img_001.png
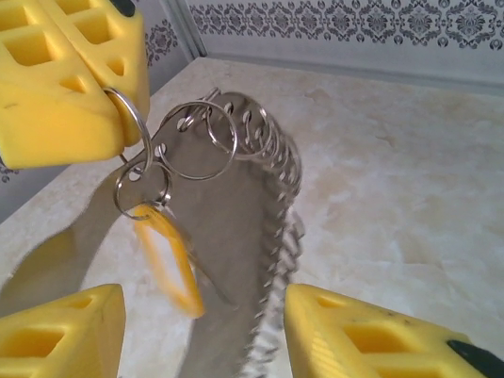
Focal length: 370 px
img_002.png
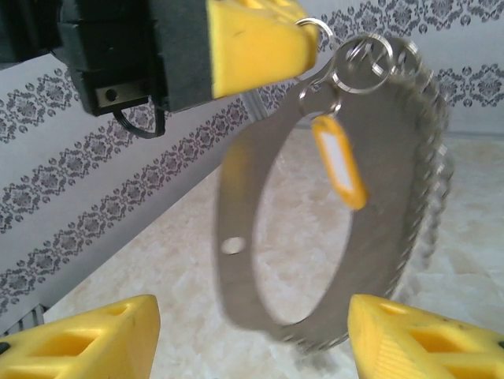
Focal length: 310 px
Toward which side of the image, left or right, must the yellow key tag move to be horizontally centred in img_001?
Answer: right
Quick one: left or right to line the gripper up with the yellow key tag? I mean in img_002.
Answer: right
